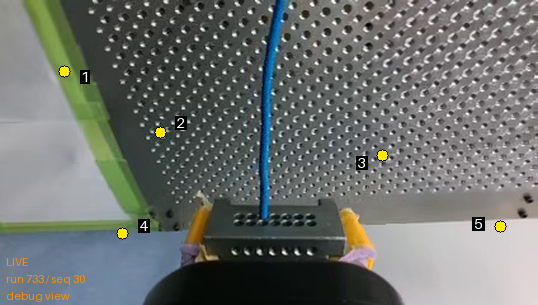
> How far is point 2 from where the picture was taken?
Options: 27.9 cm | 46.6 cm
46.6 cm
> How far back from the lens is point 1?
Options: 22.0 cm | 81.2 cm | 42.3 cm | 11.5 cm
42.3 cm
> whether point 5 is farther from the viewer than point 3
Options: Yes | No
Yes
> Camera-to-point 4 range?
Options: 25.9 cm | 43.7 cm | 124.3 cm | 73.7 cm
73.7 cm
